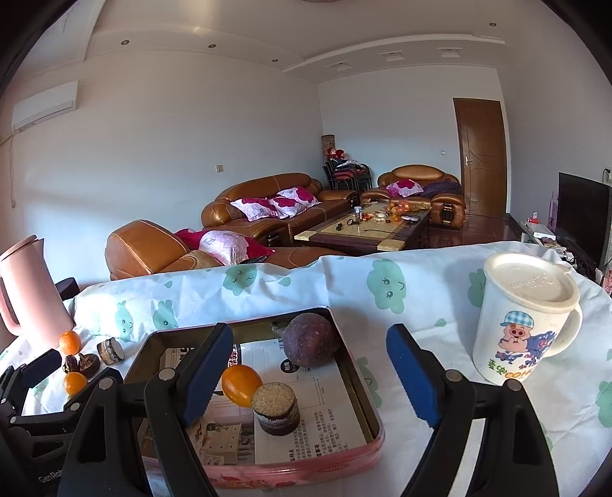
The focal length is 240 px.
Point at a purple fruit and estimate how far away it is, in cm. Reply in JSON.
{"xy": [311, 338], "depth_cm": 19.0}
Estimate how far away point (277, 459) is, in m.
0.123
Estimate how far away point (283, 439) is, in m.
0.140
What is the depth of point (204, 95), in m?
2.158
